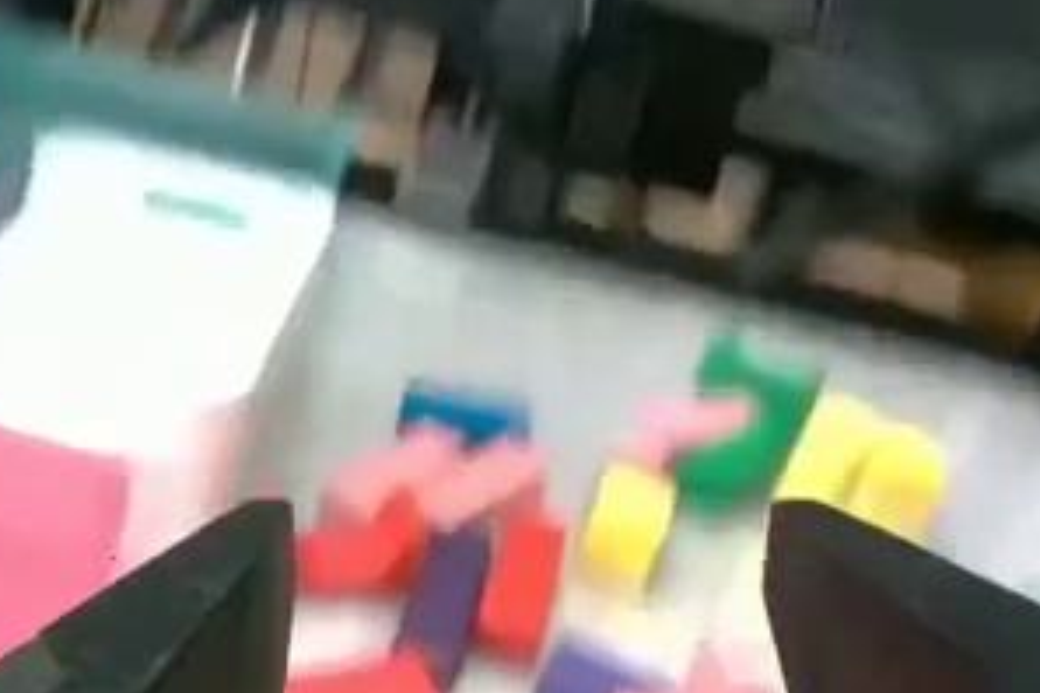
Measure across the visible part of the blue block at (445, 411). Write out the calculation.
True size ≈ 5.9 cm
Edges: (400, 402), (527, 429)
Size in pixels = sqrt((527 - 400)^2 + (429 - 402)^2) = 130 px
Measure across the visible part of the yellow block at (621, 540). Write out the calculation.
True size ≈ 5.2 cm
Edges: (605, 589), (645, 469)
Size in pixels = sqrt((645 - 605)^2 + (589 - 469)^2) = 126 px
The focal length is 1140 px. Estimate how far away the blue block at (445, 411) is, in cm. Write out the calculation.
Depth = focal length * true size / size in pixels = 1140 * 5.9 / 130 = 51.7 cm
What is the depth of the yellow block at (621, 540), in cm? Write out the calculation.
Depth = focal length * true size / size in pixels = 1140 * 5.2 / 126 = 47.0 cm
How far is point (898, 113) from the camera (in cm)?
89.9
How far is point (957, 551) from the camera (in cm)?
52.9
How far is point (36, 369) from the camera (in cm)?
36.9
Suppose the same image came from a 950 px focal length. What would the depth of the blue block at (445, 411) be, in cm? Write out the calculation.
Depth = focal length * true size / size in pixels = 950 * 5.9 / 130 = 43.1 cm
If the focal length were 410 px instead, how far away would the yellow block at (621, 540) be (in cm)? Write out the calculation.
Depth = focal length * true size / size in pixels = 410 * 5.2 / 126 = 16.9 cm
